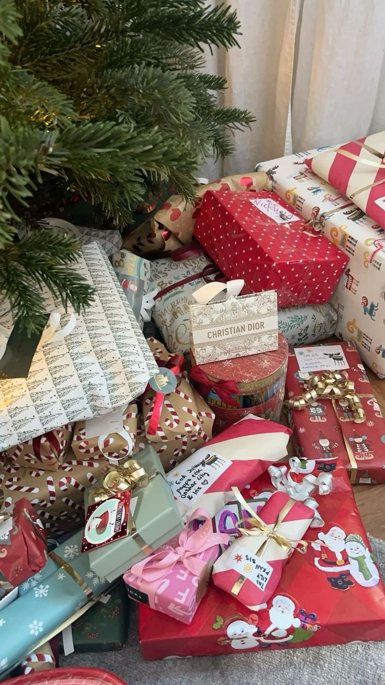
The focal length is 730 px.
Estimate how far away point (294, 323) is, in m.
1.49
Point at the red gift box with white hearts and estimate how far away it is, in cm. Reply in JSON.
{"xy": [268, 246], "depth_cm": 138.4}
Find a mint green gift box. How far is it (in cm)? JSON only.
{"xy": [146, 520], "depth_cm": 106.3}
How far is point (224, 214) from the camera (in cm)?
147.0
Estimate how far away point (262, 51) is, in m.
1.63
